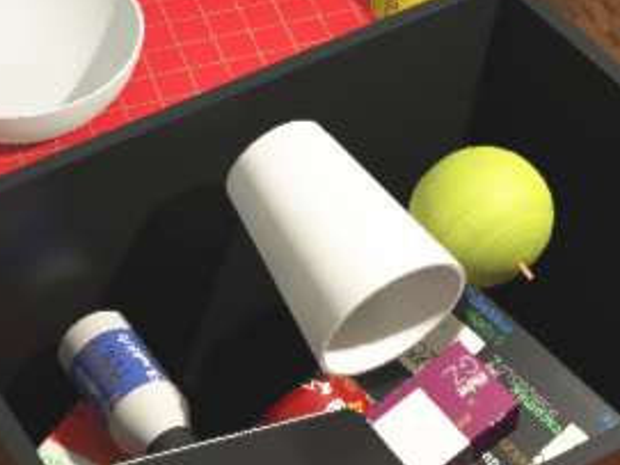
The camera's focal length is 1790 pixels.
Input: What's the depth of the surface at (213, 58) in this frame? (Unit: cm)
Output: 132.7
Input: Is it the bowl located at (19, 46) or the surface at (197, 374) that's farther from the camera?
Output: bowl located at (19, 46)
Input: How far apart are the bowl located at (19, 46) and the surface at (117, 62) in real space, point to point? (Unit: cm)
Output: 8.7
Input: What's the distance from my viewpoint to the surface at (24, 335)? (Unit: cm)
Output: 99.9
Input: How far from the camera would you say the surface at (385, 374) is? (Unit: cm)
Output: 102.4
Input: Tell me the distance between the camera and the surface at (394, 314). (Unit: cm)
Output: 95.7
